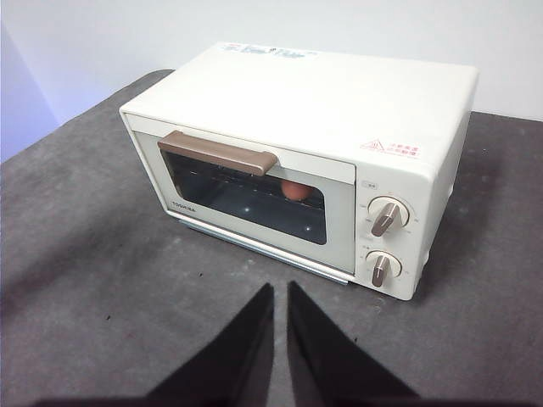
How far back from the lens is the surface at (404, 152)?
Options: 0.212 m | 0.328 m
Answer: 0.328 m
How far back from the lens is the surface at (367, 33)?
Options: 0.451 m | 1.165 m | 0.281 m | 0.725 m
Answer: 0.725 m
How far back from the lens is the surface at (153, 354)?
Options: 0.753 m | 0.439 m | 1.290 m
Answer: 0.439 m
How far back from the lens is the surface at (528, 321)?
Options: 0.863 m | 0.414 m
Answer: 0.414 m
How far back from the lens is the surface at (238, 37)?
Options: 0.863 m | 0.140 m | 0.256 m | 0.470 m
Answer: 0.863 m
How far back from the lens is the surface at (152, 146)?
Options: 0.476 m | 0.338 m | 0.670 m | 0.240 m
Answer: 0.476 m
